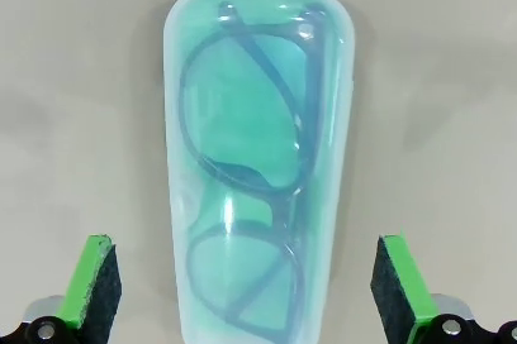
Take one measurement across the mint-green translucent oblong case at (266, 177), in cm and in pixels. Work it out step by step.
Actual size ~ 6.2 cm
Opposite edges: (169, 177), (340, 177)
Size in the image = 340 - 169 = 171 px
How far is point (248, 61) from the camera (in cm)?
14.4
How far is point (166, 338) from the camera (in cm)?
21.7
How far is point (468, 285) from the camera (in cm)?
21.7
